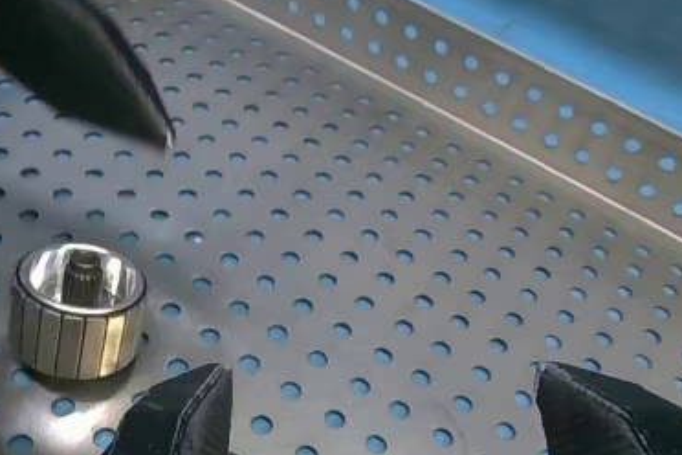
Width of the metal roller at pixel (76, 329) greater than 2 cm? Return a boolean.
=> True
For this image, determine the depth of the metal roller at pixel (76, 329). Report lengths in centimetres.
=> 19.2
